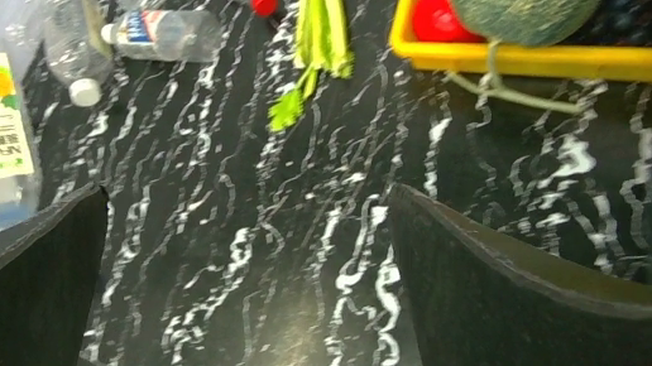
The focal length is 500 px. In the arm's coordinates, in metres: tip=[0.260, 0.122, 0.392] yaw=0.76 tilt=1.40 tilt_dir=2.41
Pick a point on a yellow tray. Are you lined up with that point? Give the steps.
Yellow tray: at (562, 62)
Where the gripper would land if lowered vertically: (433, 337)
Offset right in the picture ≈ 0.160 m
Offset up in the picture ≈ 0.215 m
Picture right, in the arm's axes = (cos(yaw), sin(yaw)) = (cos(0.76), sin(0.76)) = (0.725, 0.689)
Picture up, in the arm's axes = (-sin(yaw), cos(yaw)) = (-0.689, 0.725)
Move = offset right × picture right + offset up × picture up = 0.160 × (0.725, 0.689) + 0.215 × (-0.689, 0.725) = (-0.032, 0.266) m
New position = tip + move = (0.260, 0.122) + (-0.032, 0.266) = (0.228, 0.388) m
Length of the move = √((-0.032)² + 0.266²) = 0.268 m
Lined up (within 0.02 m)? 0.268 ≥ 0.02, so no
